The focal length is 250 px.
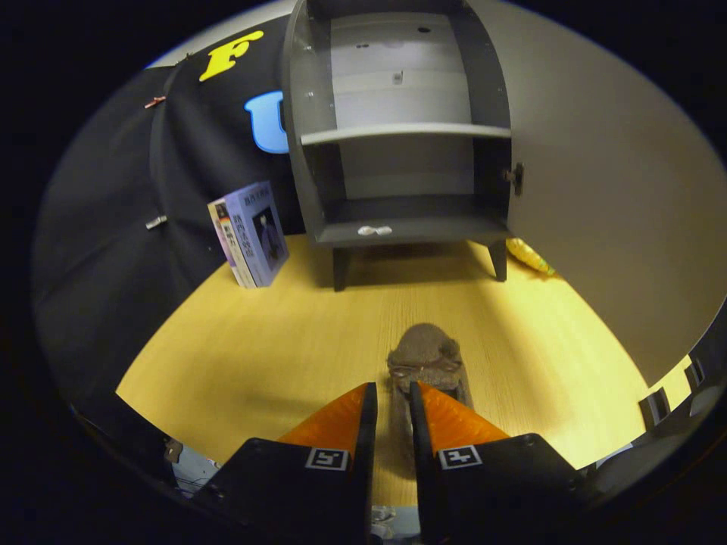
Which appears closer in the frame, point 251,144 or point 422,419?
point 422,419

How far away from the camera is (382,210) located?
0.540 m

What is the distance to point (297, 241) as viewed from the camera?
30.74 inches

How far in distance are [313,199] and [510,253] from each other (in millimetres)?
464

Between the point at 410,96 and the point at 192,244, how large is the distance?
998mm

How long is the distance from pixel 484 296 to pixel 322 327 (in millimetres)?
289

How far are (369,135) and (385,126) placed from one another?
0.031 m

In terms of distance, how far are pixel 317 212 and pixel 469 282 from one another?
0.323 metres

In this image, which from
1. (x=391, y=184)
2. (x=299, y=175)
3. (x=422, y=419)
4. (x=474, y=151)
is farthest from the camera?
(x=391, y=184)

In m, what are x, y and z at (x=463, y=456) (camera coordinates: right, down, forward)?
(0.030, 0.069, 0.054)

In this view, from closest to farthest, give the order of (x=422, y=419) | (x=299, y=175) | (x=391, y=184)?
(x=422, y=419) < (x=299, y=175) < (x=391, y=184)

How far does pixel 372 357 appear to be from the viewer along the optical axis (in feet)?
1.059

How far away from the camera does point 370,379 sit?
289 millimetres

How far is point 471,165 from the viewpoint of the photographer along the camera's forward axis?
58.3 cm

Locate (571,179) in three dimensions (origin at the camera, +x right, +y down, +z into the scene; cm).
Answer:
(21.6, -12.0, 17.7)

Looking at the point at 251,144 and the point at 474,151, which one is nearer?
the point at 474,151

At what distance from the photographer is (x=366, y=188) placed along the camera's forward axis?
26.72 inches

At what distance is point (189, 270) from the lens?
89.4 centimetres

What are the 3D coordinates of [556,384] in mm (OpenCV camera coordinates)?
(241, 164, 212)

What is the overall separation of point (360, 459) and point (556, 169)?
34.0 cm

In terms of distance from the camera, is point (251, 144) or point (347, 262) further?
point (251, 144)

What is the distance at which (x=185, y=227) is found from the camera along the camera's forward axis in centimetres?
83.0

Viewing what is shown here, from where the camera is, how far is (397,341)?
1.125 ft
